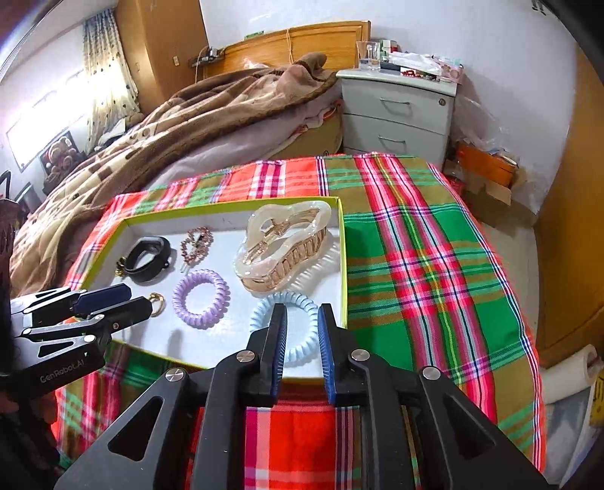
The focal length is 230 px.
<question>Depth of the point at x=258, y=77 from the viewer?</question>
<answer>about 86.1 cm</answer>
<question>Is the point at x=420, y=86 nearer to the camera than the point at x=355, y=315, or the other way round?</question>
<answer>the point at x=355, y=315</answer>
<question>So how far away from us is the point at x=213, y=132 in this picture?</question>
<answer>about 49.3 cm</answer>
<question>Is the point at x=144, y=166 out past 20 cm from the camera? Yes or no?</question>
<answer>yes</answer>
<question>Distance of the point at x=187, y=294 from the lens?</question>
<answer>about 18.9 cm</answer>
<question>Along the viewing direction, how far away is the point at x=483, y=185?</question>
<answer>about 72.3 cm</answer>
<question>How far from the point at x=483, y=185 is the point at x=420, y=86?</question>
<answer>about 51.7 cm</answer>
